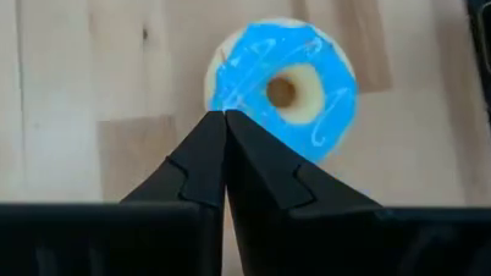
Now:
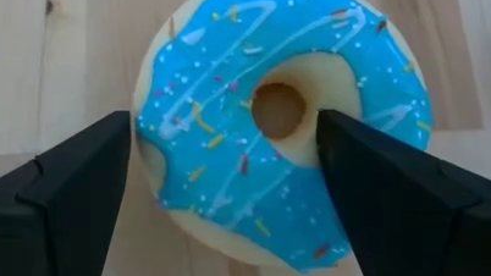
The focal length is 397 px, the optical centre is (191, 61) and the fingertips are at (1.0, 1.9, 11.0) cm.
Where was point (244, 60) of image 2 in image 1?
[262, 71]
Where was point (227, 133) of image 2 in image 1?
[256, 105]
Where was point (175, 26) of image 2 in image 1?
[224, 54]
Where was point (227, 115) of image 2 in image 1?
[256, 100]
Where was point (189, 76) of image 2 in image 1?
[235, 82]
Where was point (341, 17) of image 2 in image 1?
[309, 45]
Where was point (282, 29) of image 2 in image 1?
[280, 54]
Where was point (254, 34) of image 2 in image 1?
[265, 58]
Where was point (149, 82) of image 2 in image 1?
[214, 85]
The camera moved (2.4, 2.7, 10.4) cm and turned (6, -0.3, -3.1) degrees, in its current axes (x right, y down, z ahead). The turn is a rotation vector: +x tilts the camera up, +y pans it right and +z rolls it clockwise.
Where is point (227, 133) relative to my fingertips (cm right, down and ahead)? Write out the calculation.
Same point in image 1: (256, 105)
Lens distortion: small
Without the rotation = (256, 105) rotated by (-6, 0.3, 3.1) degrees = (256, 151)
Disparity in x = 256 - 227 = 29 px
Pixels from centre = 256 - 191 = 65 px
Depth = (focal length * move right - pixels from centre * move ahead) / disparity = (397 * 2.4 - 65 * 10.4) / 29 = (952.8 - 676) / 29 = 276.8 / 29 = 9.5 cm
Right of the camera = (x - centre x) * depth / focal length = (227 - 191) * 9.5 / 397 = 0.9 cm
Down from the camera = (y - centre y) * depth / focal length = (133 - 61) * 9.5 / 397 = 1.7 cm
Offset = (right, down, depth) - fingertips = (0.9, 1.7, 9.5) - (1.0, 1.9, 11.0) = (-0.1, -0.2, -1.5) cm
Between the fingers? yes
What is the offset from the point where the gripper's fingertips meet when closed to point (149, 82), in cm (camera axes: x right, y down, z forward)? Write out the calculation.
Same point in image 1: (214, 85)
Lens distortion: small
Without the rotation = (214, 85) rotated by (-6, 0.3, 3.1) degrees = (214, 128)
Disparity in x = 214 - 149 = 65 px
Pixels from centre = 214 - 191 = 23 px
Depth = (focal length * move right - pixels from centre * move ahead) / disparity = (397 * 2.4 - 23 * 10.4) / 65 = (952.8 - 239.2) / 65 = 713.6 / 65 = 11.0 cm
Right of the camera = (x - centre x) * depth / focal length = (149 - 191) * 11.0 / 397 = -1.2 cm
Down from the camera = (y - centre y) * depth / focal length = (82 - 61) * 11.0 / 397 = 0.6 cm
Offset = (right, down, depth) - fingertips = (-1.2, 0.6, 11.0) - (1.0, 1.9, 11.0) = (-2.2, -1.3, 0.0) cm
Between the fingers? maybe
